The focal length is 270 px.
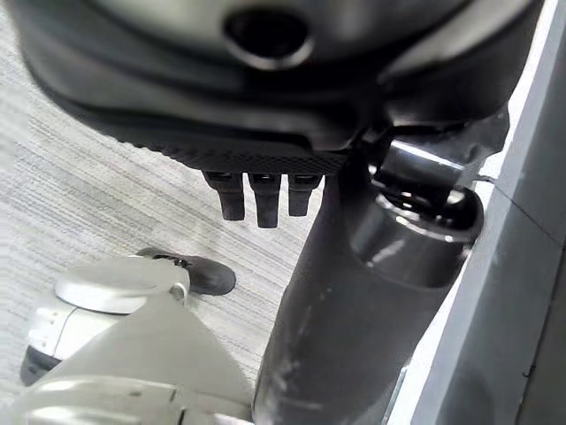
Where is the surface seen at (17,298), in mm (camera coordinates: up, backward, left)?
(-131, -456, 480)

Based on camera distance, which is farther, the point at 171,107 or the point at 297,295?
the point at 297,295

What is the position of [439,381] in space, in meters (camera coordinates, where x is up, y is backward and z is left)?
(-0.319, -0.544, -0.287)

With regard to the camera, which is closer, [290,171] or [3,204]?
[290,171]

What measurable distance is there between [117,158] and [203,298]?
1.035 ft

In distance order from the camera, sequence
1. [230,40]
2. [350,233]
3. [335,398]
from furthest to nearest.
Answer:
[335,398] > [350,233] > [230,40]

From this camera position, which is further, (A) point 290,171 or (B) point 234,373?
(B) point 234,373

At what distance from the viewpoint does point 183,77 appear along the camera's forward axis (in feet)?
0.15

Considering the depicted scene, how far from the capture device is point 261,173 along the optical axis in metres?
0.09

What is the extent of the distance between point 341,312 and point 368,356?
0.02 meters

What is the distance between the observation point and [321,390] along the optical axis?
84mm

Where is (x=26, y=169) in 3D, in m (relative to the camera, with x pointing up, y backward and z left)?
(0.091, -0.459, 0.464)

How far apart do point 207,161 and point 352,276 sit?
5.1cm

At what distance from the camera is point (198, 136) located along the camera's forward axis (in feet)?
0.19

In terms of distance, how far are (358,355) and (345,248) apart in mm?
34

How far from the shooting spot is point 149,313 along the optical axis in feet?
0.58

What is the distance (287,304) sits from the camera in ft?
0.29

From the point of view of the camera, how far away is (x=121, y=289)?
0.20 metres

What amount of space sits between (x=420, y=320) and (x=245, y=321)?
1.868ft

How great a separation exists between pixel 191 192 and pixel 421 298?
53.4 centimetres

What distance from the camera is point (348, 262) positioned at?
64 millimetres

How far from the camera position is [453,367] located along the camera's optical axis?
0.56m

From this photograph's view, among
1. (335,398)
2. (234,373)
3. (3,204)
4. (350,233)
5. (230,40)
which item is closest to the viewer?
(230,40)
